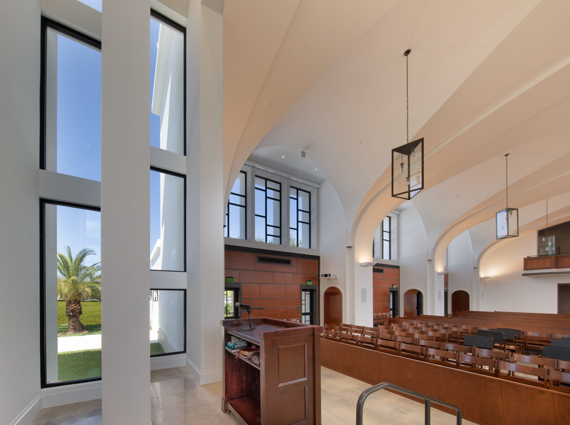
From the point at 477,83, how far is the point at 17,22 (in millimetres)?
6678

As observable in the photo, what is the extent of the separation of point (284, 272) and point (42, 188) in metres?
8.39

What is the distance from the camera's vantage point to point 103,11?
8.48ft

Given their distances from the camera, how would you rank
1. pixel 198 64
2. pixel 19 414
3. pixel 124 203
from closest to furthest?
pixel 124 203, pixel 19 414, pixel 198 64

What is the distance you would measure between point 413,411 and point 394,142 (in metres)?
5.73

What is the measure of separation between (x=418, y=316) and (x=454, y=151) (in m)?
7.34

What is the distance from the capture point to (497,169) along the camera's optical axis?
32.7 feet

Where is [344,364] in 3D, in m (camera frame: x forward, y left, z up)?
(5.36, -1.03, -2.65)

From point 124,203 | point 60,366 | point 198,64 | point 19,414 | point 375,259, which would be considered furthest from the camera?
point 375,259

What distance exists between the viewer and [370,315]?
10586mm

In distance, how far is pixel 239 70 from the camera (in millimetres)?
5398

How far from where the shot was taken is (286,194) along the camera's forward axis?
38.6ft

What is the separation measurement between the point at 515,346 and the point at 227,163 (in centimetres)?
706

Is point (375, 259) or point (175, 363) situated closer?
point (175, 363)

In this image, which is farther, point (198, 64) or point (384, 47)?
point (384, 47)

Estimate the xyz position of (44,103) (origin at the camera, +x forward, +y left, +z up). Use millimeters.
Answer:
(4047, 3150, 1433)

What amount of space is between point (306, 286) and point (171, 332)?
283 inches

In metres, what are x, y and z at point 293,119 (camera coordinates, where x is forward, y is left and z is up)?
(7.71, -0.22, 2.32)

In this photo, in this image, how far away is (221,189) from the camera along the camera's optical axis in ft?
15.3

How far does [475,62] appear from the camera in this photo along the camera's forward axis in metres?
5.23

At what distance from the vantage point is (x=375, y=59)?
5945mm

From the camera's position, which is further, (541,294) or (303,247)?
(541,294)

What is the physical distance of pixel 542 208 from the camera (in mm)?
13609
